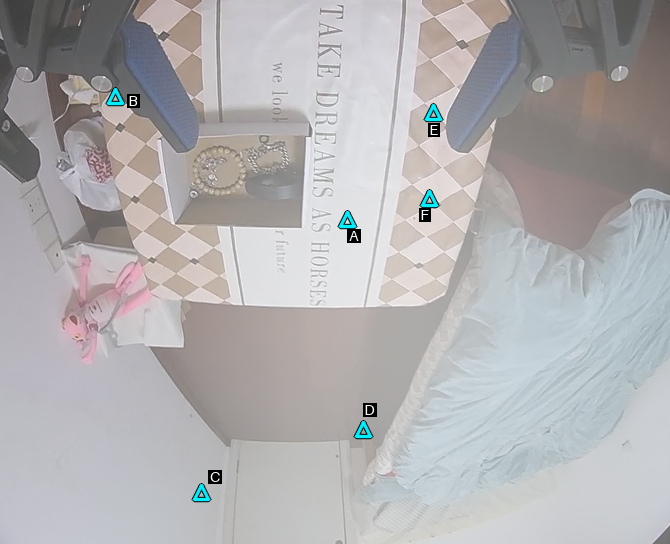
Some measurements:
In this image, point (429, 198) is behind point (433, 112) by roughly 0.09m.
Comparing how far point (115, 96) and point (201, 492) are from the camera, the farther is point (201, 492).
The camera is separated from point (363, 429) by 2.14m.
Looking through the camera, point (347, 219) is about 0.47m away.
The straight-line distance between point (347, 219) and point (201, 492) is 2.03m.
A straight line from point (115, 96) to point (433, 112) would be 0.44m long.
